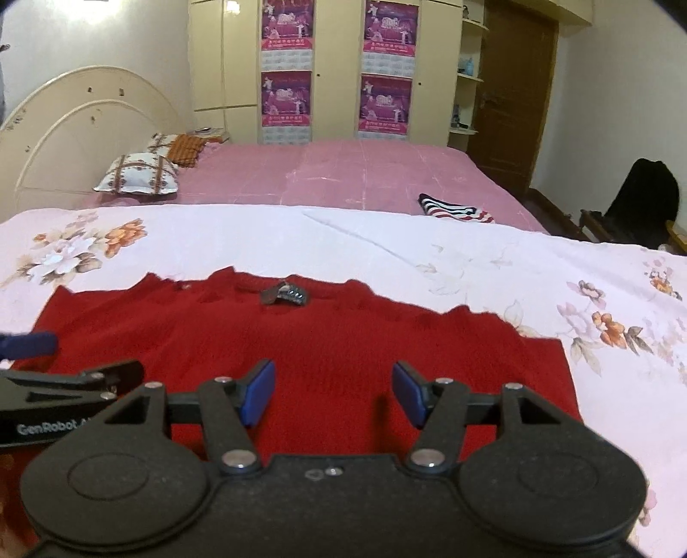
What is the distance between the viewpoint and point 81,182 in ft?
3.50

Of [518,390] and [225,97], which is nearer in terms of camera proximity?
[518,390]

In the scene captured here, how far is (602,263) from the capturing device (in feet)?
1.17

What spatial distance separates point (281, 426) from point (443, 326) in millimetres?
134

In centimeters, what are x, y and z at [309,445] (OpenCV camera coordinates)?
(-1.4, 7.9, 15.1)

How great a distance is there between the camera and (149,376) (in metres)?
0.17

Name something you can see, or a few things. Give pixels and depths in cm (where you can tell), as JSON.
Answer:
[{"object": "small grey label", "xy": [284, 295], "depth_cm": 26.3}, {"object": "cream headboard", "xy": [86, 128], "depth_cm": 101.0}, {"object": "pink bedspread", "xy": [344, 175], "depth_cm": 118.9}, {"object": "striped cloth", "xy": [455, 210], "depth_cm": 98.1}, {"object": "chair", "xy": [644, 201]}]

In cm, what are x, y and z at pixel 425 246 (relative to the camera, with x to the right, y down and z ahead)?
(10.2, -5.1, 35.1)

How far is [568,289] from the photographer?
30.5 cm

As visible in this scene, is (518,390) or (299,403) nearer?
(518,390)

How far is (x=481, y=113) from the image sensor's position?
7.992 ft

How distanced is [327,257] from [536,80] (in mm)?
3310

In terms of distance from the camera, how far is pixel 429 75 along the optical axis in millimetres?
1932

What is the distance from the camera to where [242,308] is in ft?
0.79

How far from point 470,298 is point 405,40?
2.38 m

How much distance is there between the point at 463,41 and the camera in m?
1.98

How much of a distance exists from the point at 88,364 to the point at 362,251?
27.9cm

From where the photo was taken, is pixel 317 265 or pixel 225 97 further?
pixel 225 97
